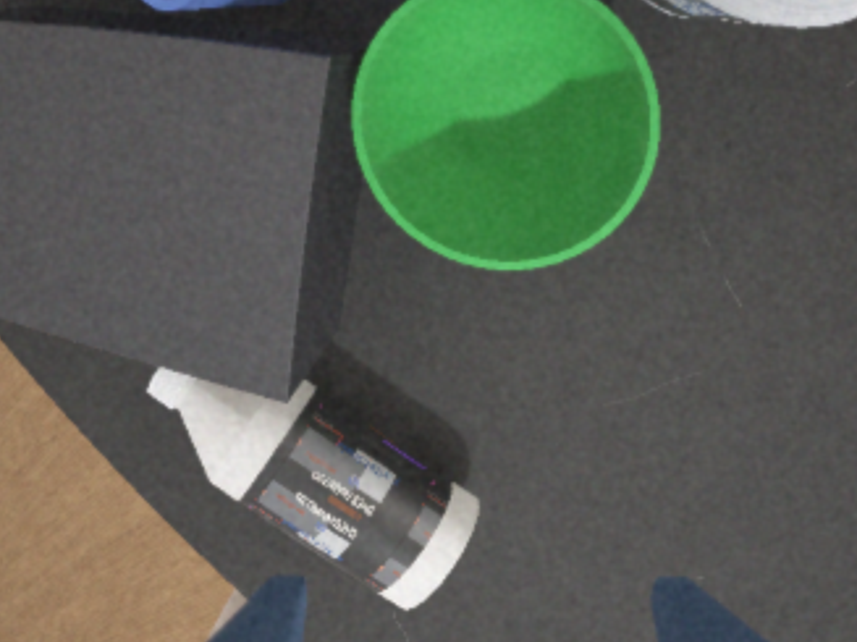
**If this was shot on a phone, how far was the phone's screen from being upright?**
64 degrees

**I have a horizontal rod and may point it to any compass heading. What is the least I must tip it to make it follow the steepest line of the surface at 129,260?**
0 degrees

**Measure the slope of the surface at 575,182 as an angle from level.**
52 degrees

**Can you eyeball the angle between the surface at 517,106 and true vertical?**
90 degrees

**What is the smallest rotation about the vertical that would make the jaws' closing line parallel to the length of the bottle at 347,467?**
33 degrees

